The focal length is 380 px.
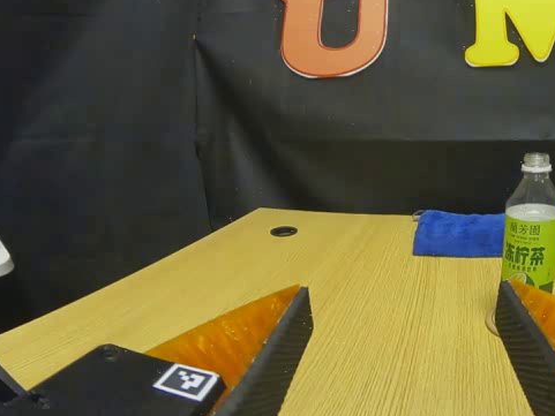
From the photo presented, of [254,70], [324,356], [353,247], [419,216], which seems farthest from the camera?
[254,70]

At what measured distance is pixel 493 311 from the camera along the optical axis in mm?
332

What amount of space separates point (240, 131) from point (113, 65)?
14.40 inches

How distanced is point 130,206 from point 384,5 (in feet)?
2.476

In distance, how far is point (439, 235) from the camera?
1.793 ft

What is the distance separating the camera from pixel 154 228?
85.3 centimetres

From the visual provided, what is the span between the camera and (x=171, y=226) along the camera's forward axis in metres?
0.880

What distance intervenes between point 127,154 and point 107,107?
4.96 inches

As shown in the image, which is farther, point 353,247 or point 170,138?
point 170,138

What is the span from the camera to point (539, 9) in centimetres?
44.0

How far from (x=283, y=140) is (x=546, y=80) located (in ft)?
1.864

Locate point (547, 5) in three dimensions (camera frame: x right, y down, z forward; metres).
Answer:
(0.473, -0.416, 0.427)

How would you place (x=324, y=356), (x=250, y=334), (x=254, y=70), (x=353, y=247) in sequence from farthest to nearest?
1. (x=254, y=70)
2. (x=353, y=247)
3. (x=324, y=356)
4. (x=250, y=334)

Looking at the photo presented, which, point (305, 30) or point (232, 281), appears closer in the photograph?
point (232, 281)

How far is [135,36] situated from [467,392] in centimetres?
92.4

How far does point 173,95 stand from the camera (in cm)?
83.1

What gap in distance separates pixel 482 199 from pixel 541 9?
1.464ft

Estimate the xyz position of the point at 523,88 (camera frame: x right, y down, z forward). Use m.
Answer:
(0.432, -0.236, 0.506)

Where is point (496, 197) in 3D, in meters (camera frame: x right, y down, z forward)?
(0.409, -0.010, 0.601)

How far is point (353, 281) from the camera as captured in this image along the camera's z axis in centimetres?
46.6

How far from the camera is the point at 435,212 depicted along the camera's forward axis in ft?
2.044

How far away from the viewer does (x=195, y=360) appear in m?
0.107

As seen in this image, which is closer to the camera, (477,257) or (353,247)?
(477,257)
